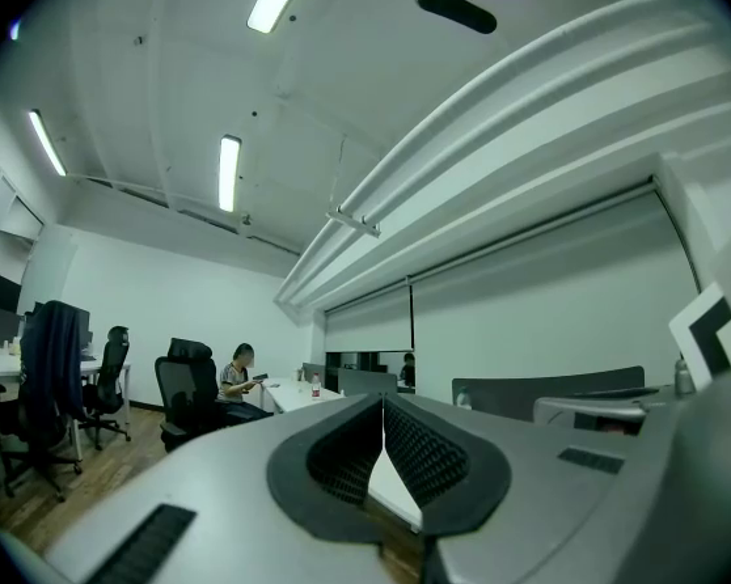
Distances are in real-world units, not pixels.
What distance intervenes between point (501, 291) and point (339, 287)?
5.856 feet

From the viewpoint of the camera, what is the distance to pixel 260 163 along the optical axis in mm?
2176

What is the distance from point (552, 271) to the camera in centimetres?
79.4

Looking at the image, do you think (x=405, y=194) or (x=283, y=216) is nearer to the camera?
(x=405, y=194)

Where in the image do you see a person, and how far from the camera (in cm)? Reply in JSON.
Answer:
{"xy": [241, 373], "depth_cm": 191.4}

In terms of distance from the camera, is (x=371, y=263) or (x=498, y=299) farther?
(x=371, y=263)

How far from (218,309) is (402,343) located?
298.1 centimetres

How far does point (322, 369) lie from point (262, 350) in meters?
1.521

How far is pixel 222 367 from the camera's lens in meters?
2.616

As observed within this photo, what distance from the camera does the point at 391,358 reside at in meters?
2.201

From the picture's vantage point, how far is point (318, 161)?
2.149 meters

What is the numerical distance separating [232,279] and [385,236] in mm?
2926

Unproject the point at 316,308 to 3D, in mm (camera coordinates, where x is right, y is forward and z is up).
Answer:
(-751, 2991, -249)

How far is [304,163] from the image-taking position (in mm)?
2178

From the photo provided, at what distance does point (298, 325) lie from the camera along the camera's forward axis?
356.4 centimetres

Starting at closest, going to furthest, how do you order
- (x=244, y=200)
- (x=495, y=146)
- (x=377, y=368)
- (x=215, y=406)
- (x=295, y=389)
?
(x=495, y=146) → (x=215, y=406) → (x=295, y=389) → (x=377, y=368) → (x=244, y=200)

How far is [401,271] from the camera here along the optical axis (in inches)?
63.53

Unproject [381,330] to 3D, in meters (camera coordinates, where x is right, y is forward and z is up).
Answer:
(0.158, 1.910, -0.380)
